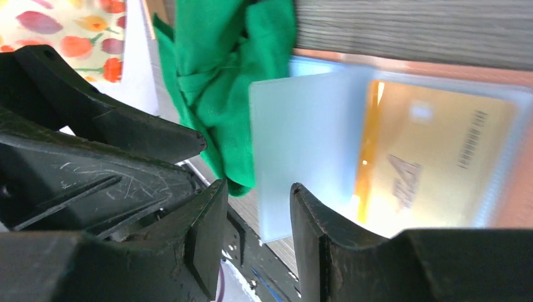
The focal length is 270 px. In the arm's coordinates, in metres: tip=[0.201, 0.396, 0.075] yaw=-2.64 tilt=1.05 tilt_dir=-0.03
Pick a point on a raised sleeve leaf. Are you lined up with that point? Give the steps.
Raised sleeve leaf: at (302, 145)
Spot straight below the gripper: (260, 186)
Gap right in the picture: about 0.009 m
Gap up in the picture: about 0.022 m
Picture right, in the arm's axes = (cos(yaw), sin(yaw)) = (cos(-2.64), sin(-2.64)) = (-0.877, -0.481)
Picture up, in the arm's axes = (-sin(yaw), cos(yaw)) = (0.481, -0.877)
Move = gap right * picture right + gap up * picture up = 0.009 * (-0.877, -0.481) + 0.022 * (0.481, -0.877) = (0.003, -0.024) m
Target = tip + move = (0.201, 0.396) + (0.003, -0.024) = (0.204, 0.372) m
Distance to move = sqrt(0.003^2 + (-0.024)^2) = 0.024 m
Lined up (within 0.02 m)? 0.024 >= 0.02, so no
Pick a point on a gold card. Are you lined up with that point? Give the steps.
Gold card: at (440, 158)
Spot straight below the gripper: (260, 186)
Gap right in the picture: about 0.060 m
Gap up in the picture: about 0.025 m
Picture right, in the arm's axes = (cos(yaw), sin(yaw)) = (cos(-2.64), sin(-2.64)) = (-0.877, -0.481)
Picture up, in the arm's axes = (-sin(yaw), cos(yaw)) = (0.481, -0.877)
Move = gap right * picture right + gap up * picture up = 0.060 * (-0.877, -0.481) + 0.025 * (0.481, -0.877) = (-0.041, -0.051) m
Target = tip + move = (0.201, 0.396) + (-0.041, -0.051) = (0.160, 0.345) m
Distance to move = sqrt((-0.041)^2 + (-0.051)^2) = 0.065 m
Lined up (within 0.02 m)? 0.065 >= 0.02, so no
